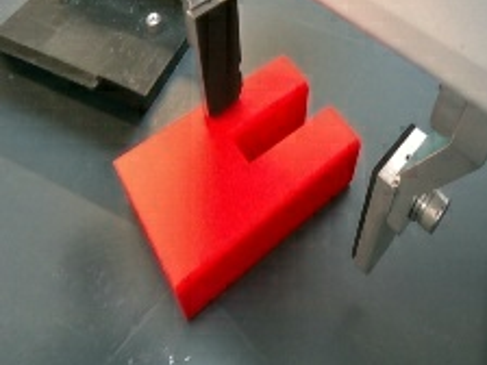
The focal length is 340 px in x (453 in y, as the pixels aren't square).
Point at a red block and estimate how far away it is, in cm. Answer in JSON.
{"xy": [211, 198], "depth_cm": 14.8}
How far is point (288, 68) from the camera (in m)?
0.184
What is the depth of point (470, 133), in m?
0.088
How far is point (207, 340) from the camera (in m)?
0.147
